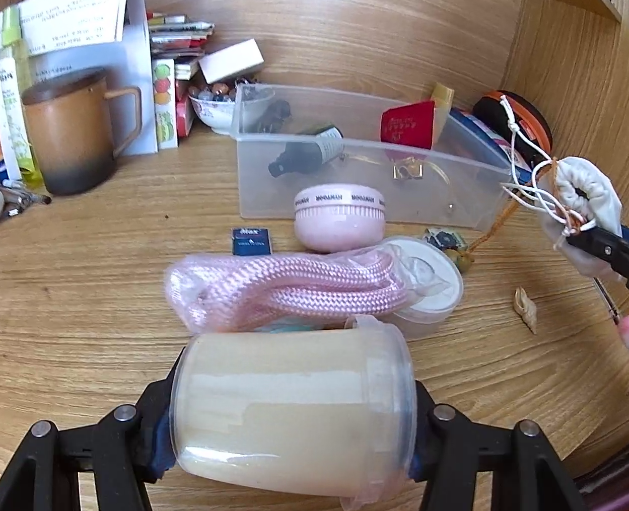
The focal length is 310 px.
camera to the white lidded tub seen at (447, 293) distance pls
Depth: 177 millimetres.
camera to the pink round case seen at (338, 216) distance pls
Depth: 178 millimetres.
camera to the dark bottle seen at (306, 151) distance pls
Depth: 199 millimetres.
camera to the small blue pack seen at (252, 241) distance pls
Depth: 212 millimetres.
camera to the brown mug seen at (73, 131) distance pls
Depth: 192 millimetres.
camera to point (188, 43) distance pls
Depth: 241 millimetres.
